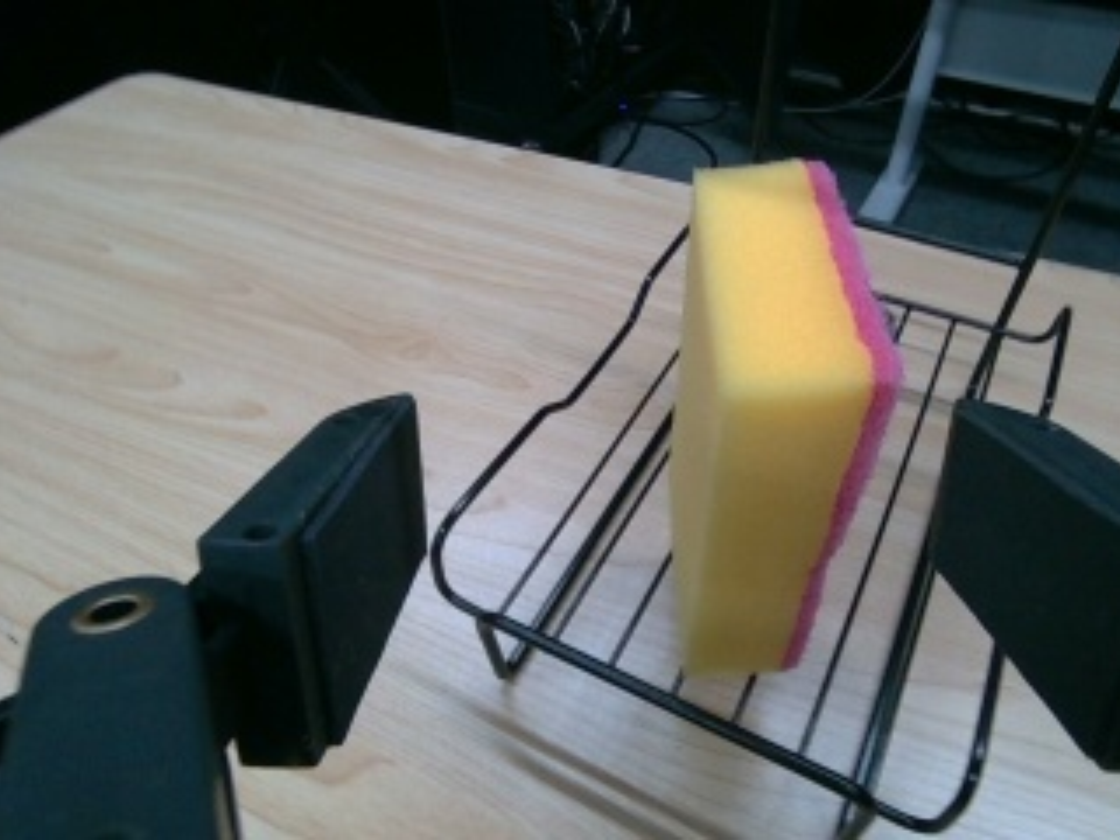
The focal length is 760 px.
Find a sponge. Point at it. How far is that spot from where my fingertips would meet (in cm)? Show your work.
Where the fingertips would meet: pixel (678, 464), depth ≈ 11.2 cm
Sponge: pixel (792, 362), depth ≈ 12.4 cm
Ahead = object depth − fingertip depth = 12.4 − 11.2 = 1.2 cm
Right of the fingertips ≈ 2.0 cm
Down from the fingertips ≈ -1.6 cm
Straight-line distance = √(ahead² + right² + down²) = √(1.2² + 2.0² + (-1.6)²) = 2.8 cm
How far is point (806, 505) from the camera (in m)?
0.142
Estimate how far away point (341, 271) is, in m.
0.386
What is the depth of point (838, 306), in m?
0.132
